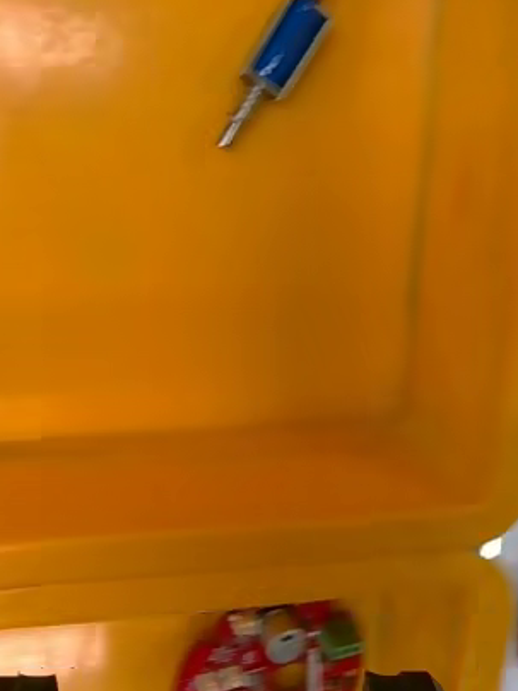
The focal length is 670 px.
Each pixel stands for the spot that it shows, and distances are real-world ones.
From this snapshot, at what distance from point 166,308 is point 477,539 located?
13.3 centimetres

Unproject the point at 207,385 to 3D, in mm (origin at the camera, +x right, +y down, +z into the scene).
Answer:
(-20, 16, 257)

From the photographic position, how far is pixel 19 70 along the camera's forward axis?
0.703 ft

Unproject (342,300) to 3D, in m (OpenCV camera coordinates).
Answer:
(0.031, -0.017, 0.259)

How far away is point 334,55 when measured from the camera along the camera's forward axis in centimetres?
23.4

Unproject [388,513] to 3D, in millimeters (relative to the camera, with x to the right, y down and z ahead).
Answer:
(41, 54, 214)

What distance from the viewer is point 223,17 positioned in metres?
0.224

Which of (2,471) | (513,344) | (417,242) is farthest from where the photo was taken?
(417,242)

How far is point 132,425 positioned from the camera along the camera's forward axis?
10.03 inches

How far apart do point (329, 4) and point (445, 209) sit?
7.9cm

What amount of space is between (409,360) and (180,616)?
5.71 inches

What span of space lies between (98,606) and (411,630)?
5.56 inches

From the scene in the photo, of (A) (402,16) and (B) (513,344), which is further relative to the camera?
(A) (402,16)

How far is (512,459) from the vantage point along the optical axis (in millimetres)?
215

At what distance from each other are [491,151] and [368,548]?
130 mm

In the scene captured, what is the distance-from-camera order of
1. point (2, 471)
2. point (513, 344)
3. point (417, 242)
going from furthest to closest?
point (417, 242)
point (2, 471)
point (513, 344)

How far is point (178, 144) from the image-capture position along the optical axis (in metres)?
0.231

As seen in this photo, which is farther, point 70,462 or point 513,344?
point 70,462

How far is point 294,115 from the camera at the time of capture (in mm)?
237

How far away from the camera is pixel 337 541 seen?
0.694 feet

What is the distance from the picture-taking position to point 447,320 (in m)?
0.244

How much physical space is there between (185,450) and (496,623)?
0.126 m

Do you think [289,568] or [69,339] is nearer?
[289,568]
